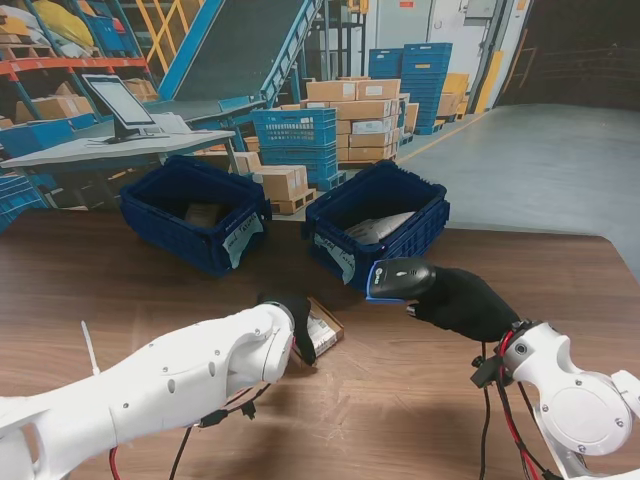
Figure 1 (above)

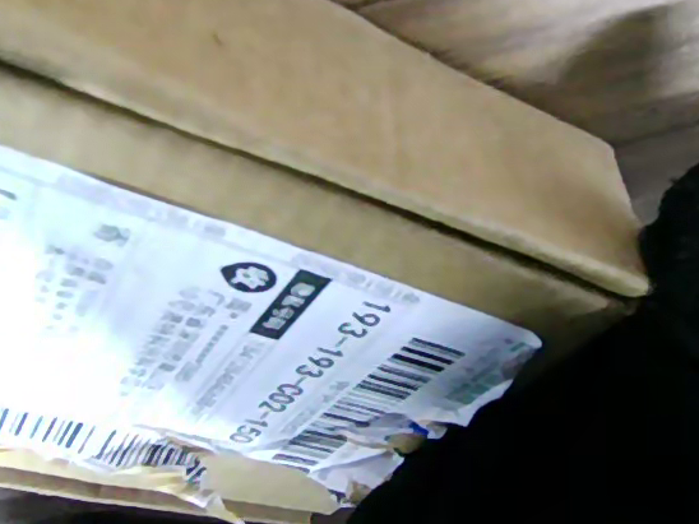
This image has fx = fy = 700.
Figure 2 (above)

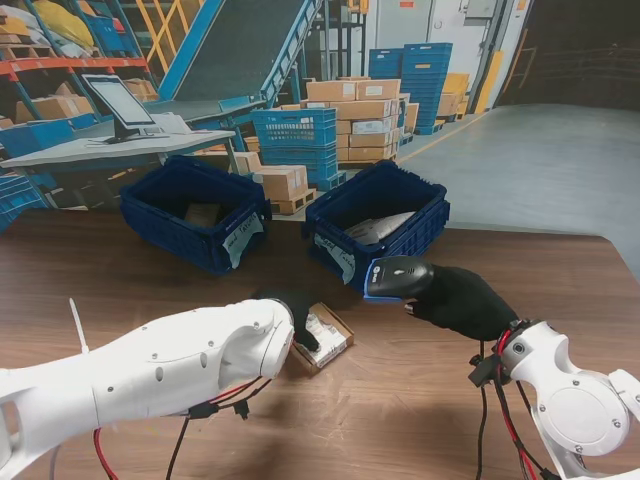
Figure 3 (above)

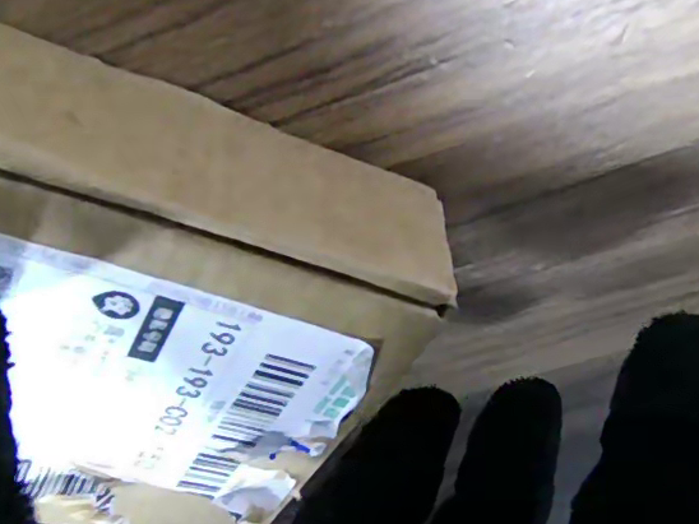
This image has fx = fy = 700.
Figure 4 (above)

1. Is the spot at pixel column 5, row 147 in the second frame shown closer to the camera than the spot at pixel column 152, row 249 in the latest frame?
yes
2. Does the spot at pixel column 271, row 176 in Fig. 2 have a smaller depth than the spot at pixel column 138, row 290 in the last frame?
yes
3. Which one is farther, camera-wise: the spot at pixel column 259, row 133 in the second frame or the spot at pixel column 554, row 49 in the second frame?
spot at pixel column 554, row 49 in the second frame
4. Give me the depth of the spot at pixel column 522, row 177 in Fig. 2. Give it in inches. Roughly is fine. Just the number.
4
